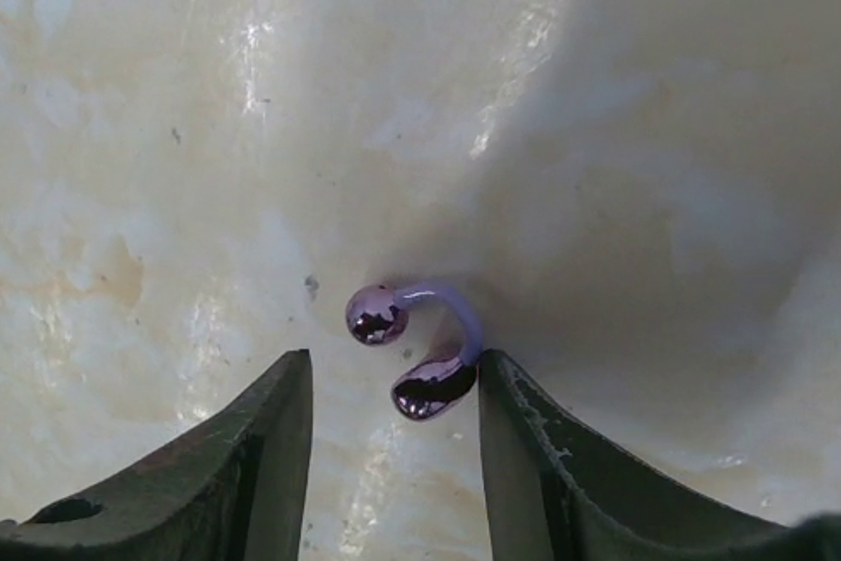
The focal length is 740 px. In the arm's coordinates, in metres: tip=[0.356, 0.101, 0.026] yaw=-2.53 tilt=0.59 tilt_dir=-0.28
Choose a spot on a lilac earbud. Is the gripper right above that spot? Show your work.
Lilac earbud: at (433, 385)
Going straight down, the gripper lands at: (417, 338)
Offset right in the picture: about 0.007 m
Offset up in the picture: about -0.006 m
Picture right, in the arm's axes = (cos(yaw), sin(yaw)) = (cos(-2.53), sin(-2.53)) = (-0.819, -0.574)
Picture up, in the arm's axes = (-sin(yaw), cos(yaw)) = (0.574, -0.819)
Move = offset right * picture right + offset up * picture up = 0.007 * (-0.819, -0.574) + (-0.006) * (0.574, -0.819) = (-0.009, 0.001) m
New position = tip + move = (0.356, 0.101) + (-0.009, 0.001) = (0.347, 0.102) m
Distance to move = sqrt((-0.009)^2 + 0.001^2) = 0.009 m
Lined up (within 0.02 m)? 0.009 < 0.02, so yes
